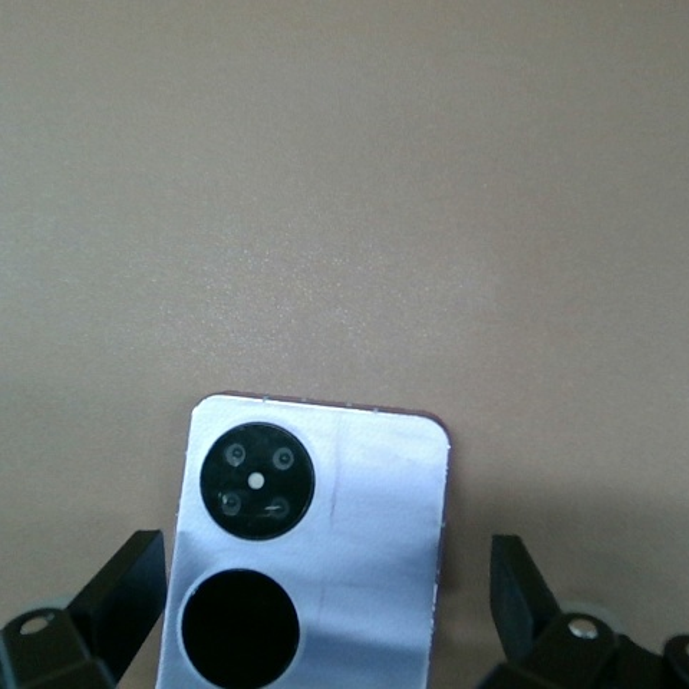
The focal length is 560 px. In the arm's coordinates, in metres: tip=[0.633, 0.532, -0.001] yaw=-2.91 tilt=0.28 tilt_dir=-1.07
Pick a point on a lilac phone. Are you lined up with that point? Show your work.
Lilac phone: pixel (316, 538)
Spot straight below the gripper: (332, 549)
Offset right in the image ≈ -0.004 m
Offset up in the image ≈ 0.004 m
Image right, in the arm's axes = (cos(yaw), sin(yaw)) = (cos(-2.91), sin(-2.91)) = (-0.973, -0.230)
Image up, in the arm's axes = (-sin(yaw), cos(yaw)) = (0.230, -0.973)
Move = offset right × image right + offset up × image up = -0.004 × (-0.973, -0.230) + 0.004 × (0.230, -0.973) = (0.005, -0.003) m
New position = tip + move = (0.633, 0.532) + (0.005, -0.003) = (0.638, 0.529) m
Distance to move = √(0.005² + (-0.003)²) = 0.006 m
Lined up (within 0.02 m)? 0.006 < 0.02, so yes
